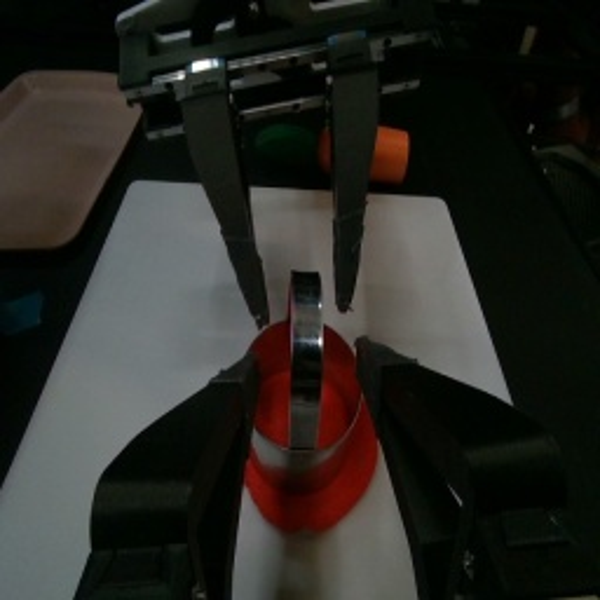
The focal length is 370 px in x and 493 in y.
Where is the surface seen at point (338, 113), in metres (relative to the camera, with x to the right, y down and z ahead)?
(0.015, -0.061, 0.156)

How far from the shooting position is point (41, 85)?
38.7 centimetres

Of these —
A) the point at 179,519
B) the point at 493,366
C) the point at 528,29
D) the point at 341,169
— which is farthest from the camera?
the point at 528,29

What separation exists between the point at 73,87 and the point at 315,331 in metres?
0.408

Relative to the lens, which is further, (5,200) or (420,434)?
(5,200)

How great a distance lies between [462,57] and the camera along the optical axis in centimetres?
45.8

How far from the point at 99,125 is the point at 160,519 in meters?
0.375

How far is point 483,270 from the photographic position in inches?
10.76

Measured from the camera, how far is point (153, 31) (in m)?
0.154

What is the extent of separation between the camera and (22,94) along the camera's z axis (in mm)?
370

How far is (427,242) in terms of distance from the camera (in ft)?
0.932

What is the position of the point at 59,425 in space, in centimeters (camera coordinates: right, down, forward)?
(-12.9, 4.8, 19.3)

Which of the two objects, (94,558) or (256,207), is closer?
(94,558)

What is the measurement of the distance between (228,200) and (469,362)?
162mm

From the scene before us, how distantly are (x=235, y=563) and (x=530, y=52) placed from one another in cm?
59.8

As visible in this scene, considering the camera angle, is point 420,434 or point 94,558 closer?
point 94,558

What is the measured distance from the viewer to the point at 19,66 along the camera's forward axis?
1.387 feet

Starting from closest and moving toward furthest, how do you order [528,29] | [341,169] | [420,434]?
[420,434] < [341,169] < [528,29]

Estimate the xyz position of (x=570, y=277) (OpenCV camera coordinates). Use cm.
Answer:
(20.5, -1.6, 27.6)

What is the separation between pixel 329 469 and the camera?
15.9 centimetres

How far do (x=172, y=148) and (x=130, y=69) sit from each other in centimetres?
20.3

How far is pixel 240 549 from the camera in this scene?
0.539 feet

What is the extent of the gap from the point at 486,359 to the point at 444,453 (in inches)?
6.65
